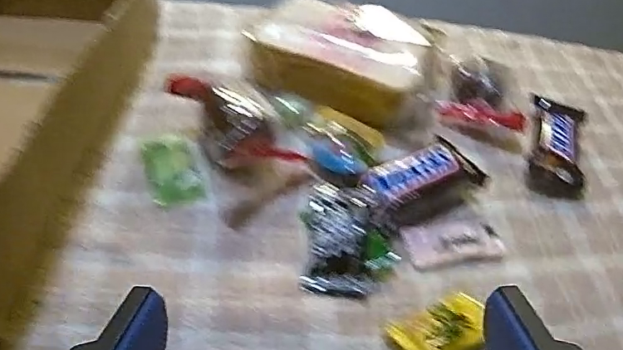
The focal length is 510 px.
Q: What width must the gripper clear to close on the green sachet at pixel (171, 172), in cm? Leave out the unit.
A: 2.6
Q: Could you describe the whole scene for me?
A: An assortment of wrapped sweets and small packets is spread over a pale checked cloth, with a larger yellowish package behind them. A brown cardboard-like edge runs along the left side, and two dark blue gripper tips show at the bottom. The picture is rather blurry.
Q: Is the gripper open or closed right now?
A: The gripper is open.
Q: What's the z-distance of the yellow packet at pixel (439, 331) from the camera, in cm? Leave out the unit.
A: 19.1
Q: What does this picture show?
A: It shows a blurry view of candy bars and other small wrapped items scattered on a checked cloth in front of a gripper.
